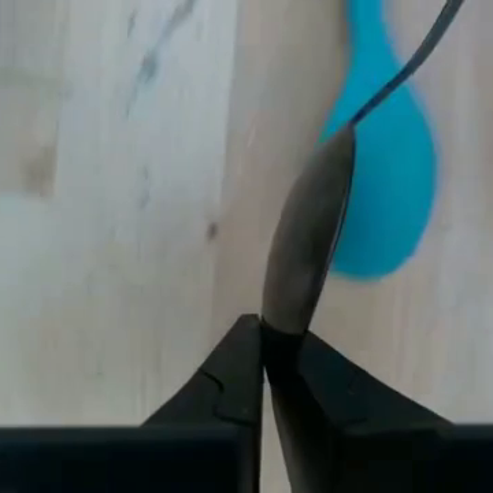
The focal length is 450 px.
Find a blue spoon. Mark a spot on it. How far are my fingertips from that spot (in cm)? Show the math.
Where the fingertips would meet: at (259, 328), depth ≈ 11.0 cm
Blue spoon: at (386, 165), depth ≈ 12.7 cm
Forward = object depth − fingertip depth = 12.7 − 11.0 = 1.7 cm
Right of the fingertips ≈ 3.8 cm
Down from the fingertips ≈ -4.4 cm
Total distance = √(forward² + right² + down²) = √(1.7² + 3.8² + (-4.4)²) = 6.1 cm
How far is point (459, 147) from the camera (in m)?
0.13
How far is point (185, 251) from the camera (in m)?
0.12
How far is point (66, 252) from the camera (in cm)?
12.1
